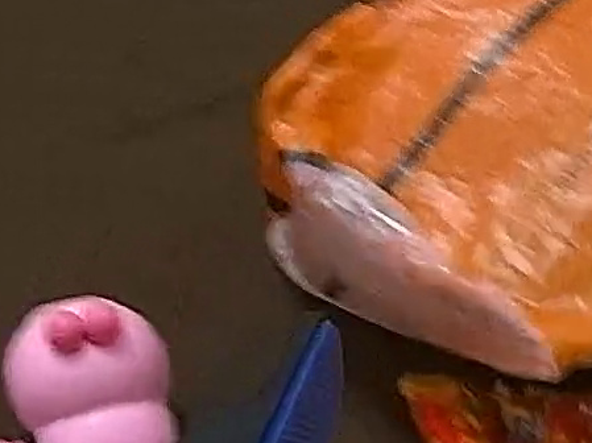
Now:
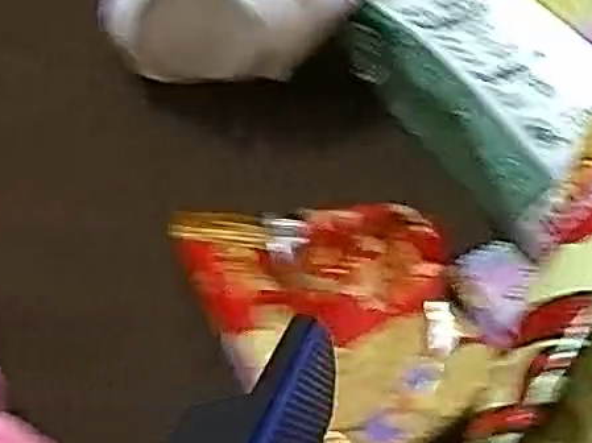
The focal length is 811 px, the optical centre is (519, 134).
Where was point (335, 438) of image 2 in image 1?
out of view
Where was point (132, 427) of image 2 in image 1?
out of view
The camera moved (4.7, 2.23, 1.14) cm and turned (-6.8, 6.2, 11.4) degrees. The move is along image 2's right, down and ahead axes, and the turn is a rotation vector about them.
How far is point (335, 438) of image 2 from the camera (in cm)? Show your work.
In image 1: out of view, so can't triangulate
Depth by eye: about 15.3 cm
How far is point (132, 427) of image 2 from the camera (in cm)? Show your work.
In image 1: out of view, so can't triangulate
Depth by eye: about 15.9 cm
